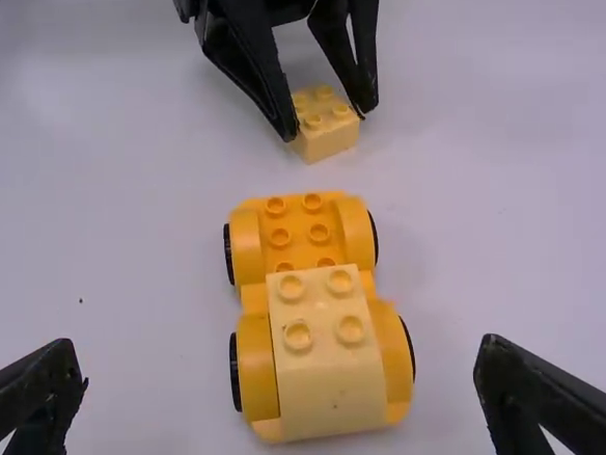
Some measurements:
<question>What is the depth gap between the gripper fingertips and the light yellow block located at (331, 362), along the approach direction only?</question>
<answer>It's 1.8 centimeters.</answer>
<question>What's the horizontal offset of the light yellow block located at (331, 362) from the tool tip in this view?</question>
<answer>1.6 centimeters to the right, more or less.</answer>
